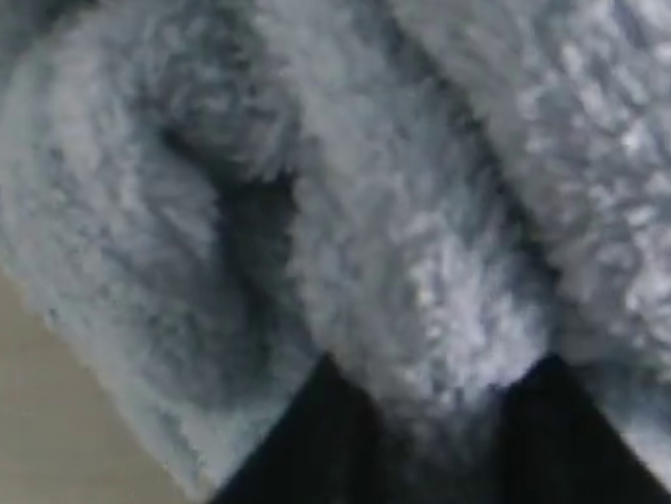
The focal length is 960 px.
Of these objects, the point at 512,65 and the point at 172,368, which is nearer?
the point at 512,65

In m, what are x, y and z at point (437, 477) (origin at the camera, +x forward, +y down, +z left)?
(0.102, 0.023, -0.011)

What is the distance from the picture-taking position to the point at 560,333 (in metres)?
0.100

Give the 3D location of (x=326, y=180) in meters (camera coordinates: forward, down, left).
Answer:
(0.098, -0.007, 0.001)

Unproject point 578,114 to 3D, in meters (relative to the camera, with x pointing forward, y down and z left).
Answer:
(0.086, -0.012, -0.022)

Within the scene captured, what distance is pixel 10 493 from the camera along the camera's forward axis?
0.181 metres

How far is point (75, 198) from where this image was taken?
104mm

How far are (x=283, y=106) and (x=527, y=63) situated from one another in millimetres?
27

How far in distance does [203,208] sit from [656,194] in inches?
1.86

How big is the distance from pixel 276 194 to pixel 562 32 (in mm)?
38

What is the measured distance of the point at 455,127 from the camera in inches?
3.67

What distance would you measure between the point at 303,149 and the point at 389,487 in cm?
3.6

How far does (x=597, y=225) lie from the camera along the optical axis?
0.089 metres

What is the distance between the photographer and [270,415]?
120 millimetres

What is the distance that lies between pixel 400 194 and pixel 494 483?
0.034 m

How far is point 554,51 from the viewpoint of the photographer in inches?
3.32

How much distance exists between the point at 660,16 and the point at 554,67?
1.0 cm

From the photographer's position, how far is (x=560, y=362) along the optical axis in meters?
0.103

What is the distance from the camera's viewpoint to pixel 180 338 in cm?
11.2
